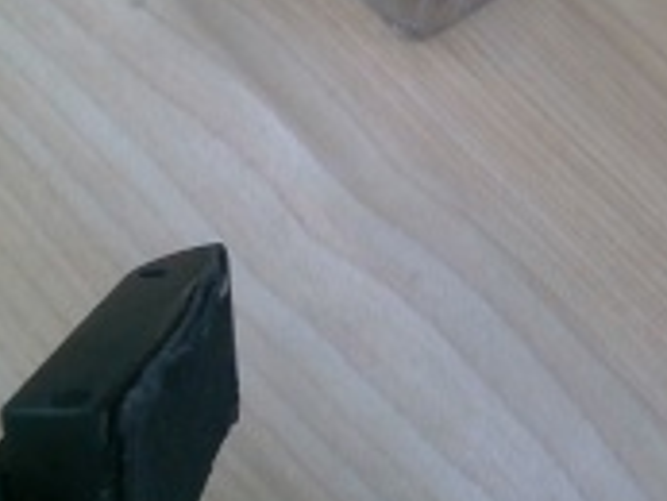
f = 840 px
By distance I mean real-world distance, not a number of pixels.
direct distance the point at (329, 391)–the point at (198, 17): 9.5 cm
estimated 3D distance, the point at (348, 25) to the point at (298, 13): 1.3 cm
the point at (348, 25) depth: 21.2 cm
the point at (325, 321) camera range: 17.8 cm
